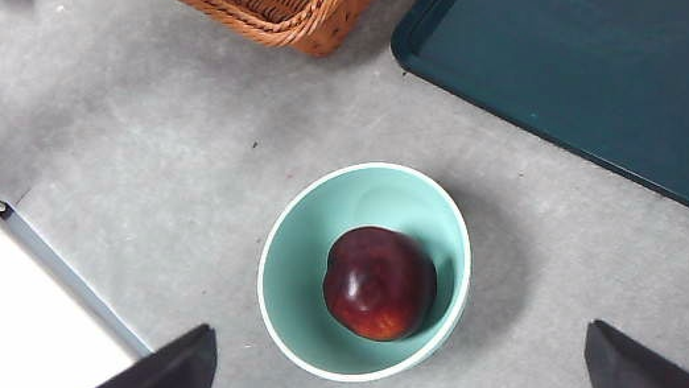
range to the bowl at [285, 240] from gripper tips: 0.245 meters
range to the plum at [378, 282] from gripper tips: 0.185 meters
